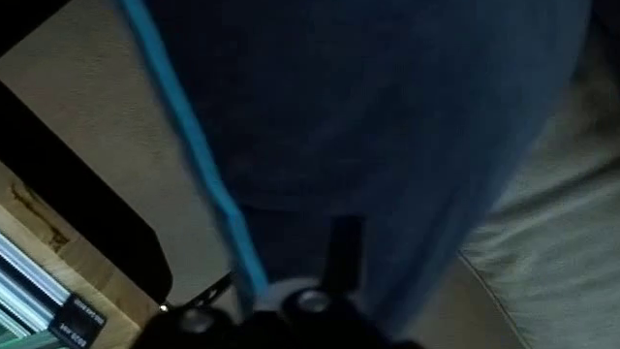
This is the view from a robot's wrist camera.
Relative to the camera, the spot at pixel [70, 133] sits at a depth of 5.4 ft.
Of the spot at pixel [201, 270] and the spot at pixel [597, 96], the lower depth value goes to the spot at pixel [597, 96].
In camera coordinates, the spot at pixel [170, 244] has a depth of 5.9 ft.
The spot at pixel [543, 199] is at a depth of 2.5 ft.
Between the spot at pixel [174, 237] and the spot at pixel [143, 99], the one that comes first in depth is the spot at pixel [143, 99].
